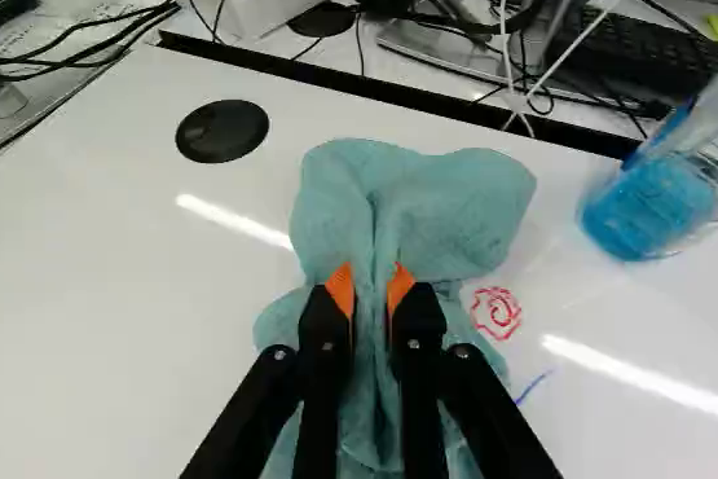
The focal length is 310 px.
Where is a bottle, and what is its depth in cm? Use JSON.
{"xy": [701, 170], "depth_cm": 16.5}
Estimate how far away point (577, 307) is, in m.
0.215
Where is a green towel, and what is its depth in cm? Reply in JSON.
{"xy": [377, 203], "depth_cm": 18.1}
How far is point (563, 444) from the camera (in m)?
0.174
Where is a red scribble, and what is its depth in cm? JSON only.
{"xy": [498, 319], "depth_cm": 21.1}
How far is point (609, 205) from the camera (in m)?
0.218
